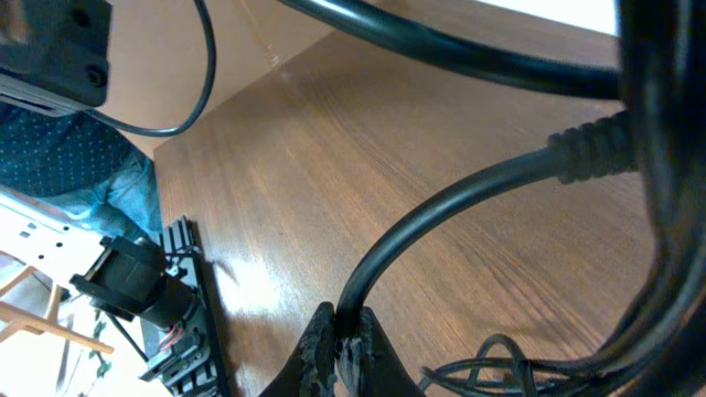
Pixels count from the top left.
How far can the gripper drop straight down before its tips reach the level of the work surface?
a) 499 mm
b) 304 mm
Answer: b
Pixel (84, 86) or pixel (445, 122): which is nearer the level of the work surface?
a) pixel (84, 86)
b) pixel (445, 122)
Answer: b
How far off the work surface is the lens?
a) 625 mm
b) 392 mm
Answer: b
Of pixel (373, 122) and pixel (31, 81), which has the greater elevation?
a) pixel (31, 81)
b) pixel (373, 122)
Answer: a
